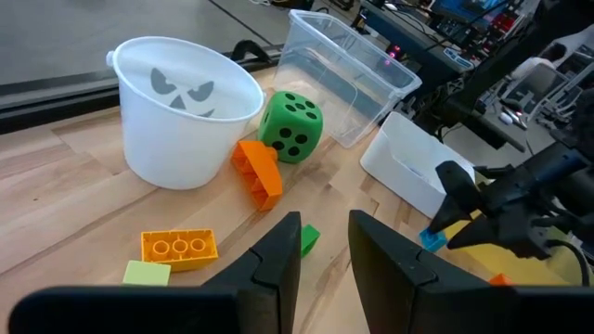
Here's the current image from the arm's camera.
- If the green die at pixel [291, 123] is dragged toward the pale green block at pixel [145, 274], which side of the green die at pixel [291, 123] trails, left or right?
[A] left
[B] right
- B
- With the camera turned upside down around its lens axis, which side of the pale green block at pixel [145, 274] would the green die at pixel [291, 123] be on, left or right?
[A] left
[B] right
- A
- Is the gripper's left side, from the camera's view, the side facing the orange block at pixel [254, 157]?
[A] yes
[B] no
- A
